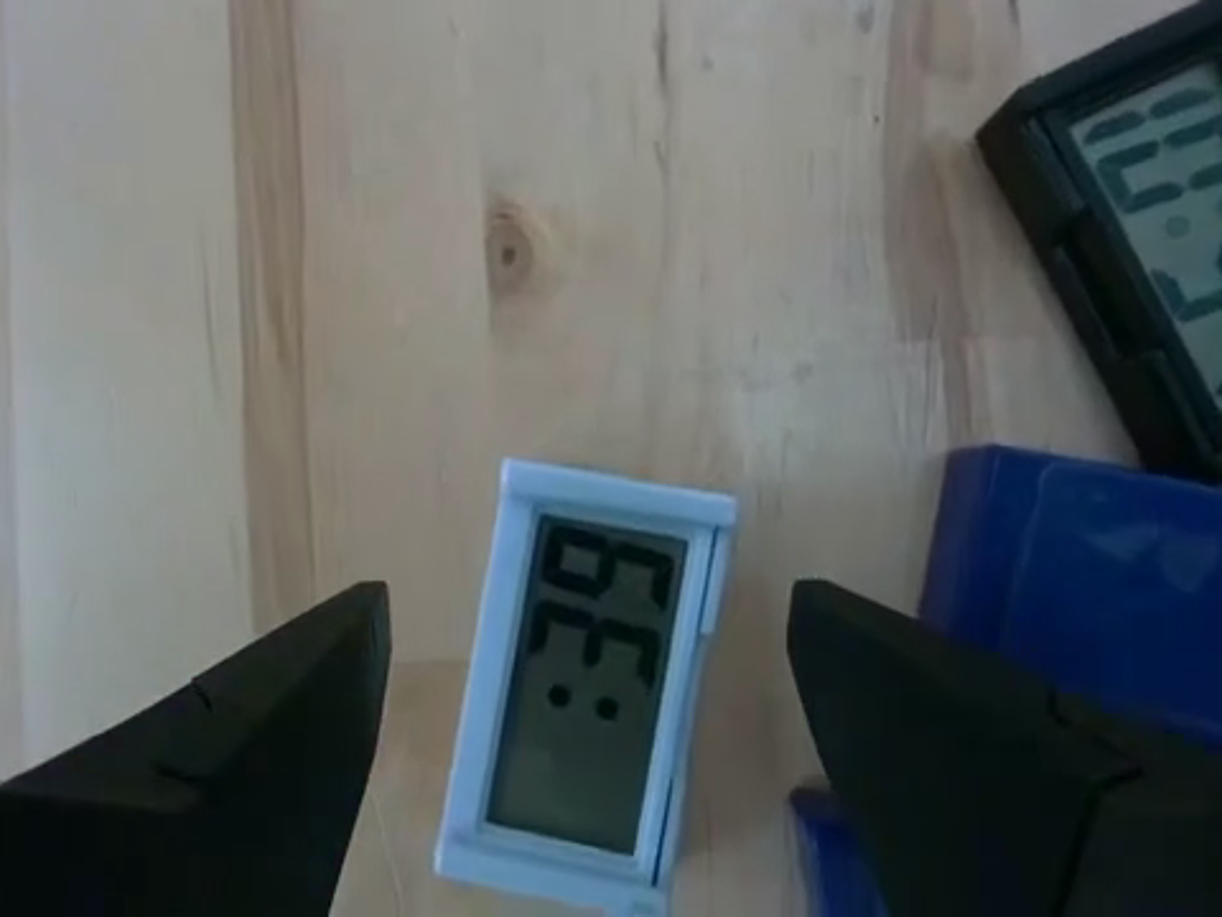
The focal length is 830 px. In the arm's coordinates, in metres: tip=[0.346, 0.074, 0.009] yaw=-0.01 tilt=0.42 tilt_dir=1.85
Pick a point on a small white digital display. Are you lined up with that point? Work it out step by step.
Small white digital display: at (586, 689)
Going straight down, the gripper lands at: (597, 603)
Error right in the image ≈ -0.001 m
Error up in the image ≈ -0.012 m
Image right, in the arm's axes = (cos(yaw), sin(yaw)) = (cos(-0.01), sin(-0.01)) = (1.000, -0.010)
Image up, in the arm's axes = (-sin(yaw), cos(yaw)) = (0.010, 1.000)
Move = error right × image right + error up × image up = -0.001 × (1.000, -0.010) + (-0.012) × (0.010, 1.000) = (-0.001, -0.012) m
New position = tip + move = (0.346, 0.074) + (-0.001, -0.012) = (0.345, 0.062) m
Length of the move = √((-0.001)² + (-0.012)²) = 0.012 m
Lined up (within 0.02 m)? 0.012 < 0.02, so yes
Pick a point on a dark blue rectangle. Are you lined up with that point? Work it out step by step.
Dark blue rectangle: at (1123, 599)
Going straight down, the gripper lands at: (597, 603)
Error right in the image ≈ 0.069 m
Error up in the image ≈ 0.001 m
Image right, in the arm's axes = (cos(yaw), sin(yaw)) = (cos(-0.01), sin(-0.01)) = (1.000, -0.010)
Image up, in the arm's axes = (-sin(yaw), cos(yaw)) = (0.010, 1.000)
Move = error right × image right + error up × image up = 0.069 × (1.000, -0.010) + 0.001 × (0.010, 1.000) = (0.069, 0.000) m
New position = tip + move = (0.346, 0.074) + (0.069, 0.000) = (0.415, 0.074) m
Length of the move = √(0.069² + 0.000²) = 0.069 m
Lined up (within 0.02 m)? 0.069 ≥ 0.02, so no
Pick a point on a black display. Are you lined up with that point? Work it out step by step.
Black display: at (1190, 230)
Going straight down, the gripper lands at: (597, 603)
Error right in the image ≈ 0.081 m
Error up in the image ≈ 0.050 m
Image right, in the arm's axes = (cos(yaw), sin(yaw)) = (cos(-0.01), sin(-0.01)) = (1.000, -0.010)
Image up, in the arm's axes = (-sin(yaw), cos(yaw)) = (0.010, 1.000)
Move = error right × image right + error up × image up = 0.081 × (1.000, -0.010) + 0.050 × (0.010, 1.000) = (0.082, 0.049) m
New position = tip + move = (0.346, 0.074) + (0.082, 0.049) = (0.428, 0.123) m
Length of the move = √(0.082² + 0.049²) = 0.096 m
Lined up (within 0.02 m)? 0.096 ≥ 0.02, so no
